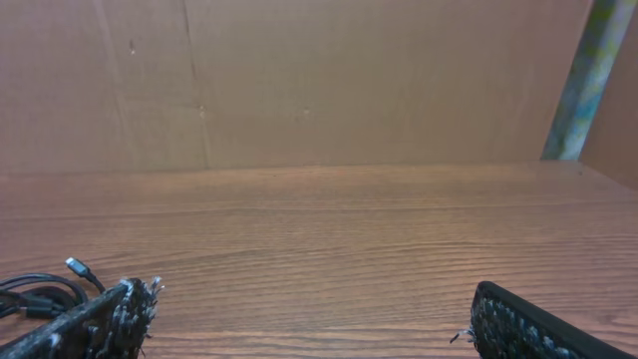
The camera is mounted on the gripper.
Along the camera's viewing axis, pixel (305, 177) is 24 inches out.
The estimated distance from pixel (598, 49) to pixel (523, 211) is 14 inches.
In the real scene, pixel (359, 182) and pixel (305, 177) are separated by 4 inches, point to point.
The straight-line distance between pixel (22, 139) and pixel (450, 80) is 31 inches.
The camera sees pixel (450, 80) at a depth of 23 inches.
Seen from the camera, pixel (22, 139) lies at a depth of 24 inches.
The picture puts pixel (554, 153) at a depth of 26 inches.
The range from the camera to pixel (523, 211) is 19 inches.
